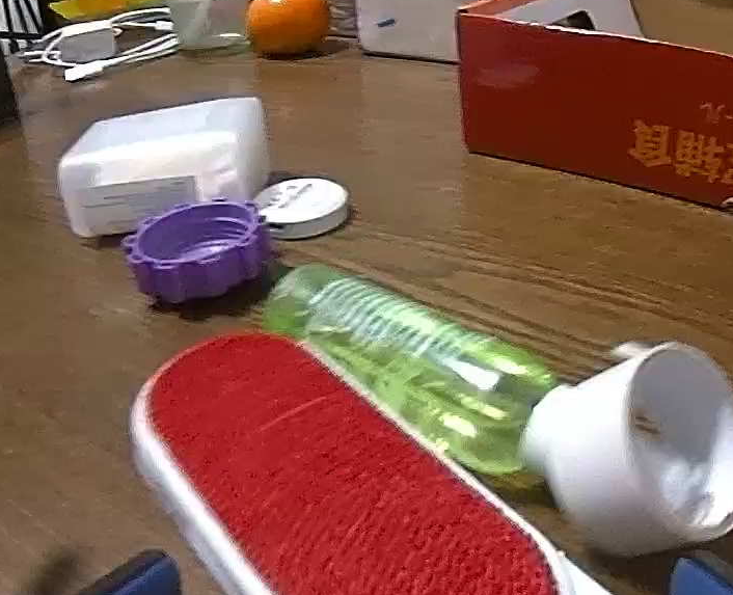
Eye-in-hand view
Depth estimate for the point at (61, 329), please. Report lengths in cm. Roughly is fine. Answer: 28 cm
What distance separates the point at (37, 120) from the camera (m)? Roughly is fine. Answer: 0.52 m
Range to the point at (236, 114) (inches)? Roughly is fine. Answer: 13 in
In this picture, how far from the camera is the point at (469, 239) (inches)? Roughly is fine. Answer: 12 in
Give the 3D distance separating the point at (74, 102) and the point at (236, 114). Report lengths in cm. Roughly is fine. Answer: 28 cm
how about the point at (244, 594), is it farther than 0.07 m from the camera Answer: Yes
